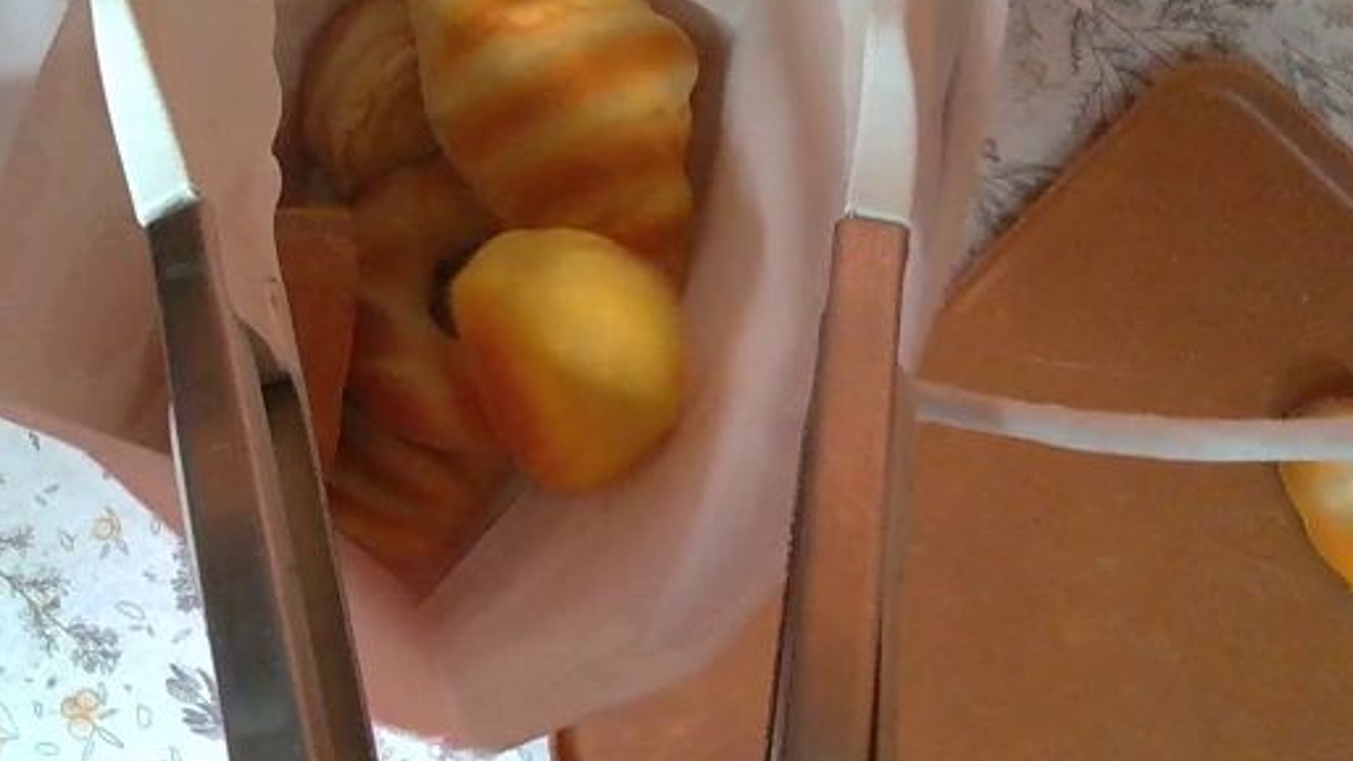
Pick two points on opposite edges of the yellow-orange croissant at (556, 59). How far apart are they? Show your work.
Real size ≈ 7.6 cm
Edges: (419, 59), (696, 59)
Apparent size = 696 − 419 = 277 px
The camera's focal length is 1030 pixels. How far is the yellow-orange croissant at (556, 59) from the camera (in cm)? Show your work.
Distance from the camera = focal length × real size / apparent size = 1030 × 7.6 / 277 = 28.3 cm
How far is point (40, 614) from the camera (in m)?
0.37
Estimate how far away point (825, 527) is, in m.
0.08
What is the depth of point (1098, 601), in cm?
37.6
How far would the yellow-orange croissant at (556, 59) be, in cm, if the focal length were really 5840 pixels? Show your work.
Distance from the camera = focal length × real size / apparent size = 5840 × 7.6 / 277 = 160.2 cm
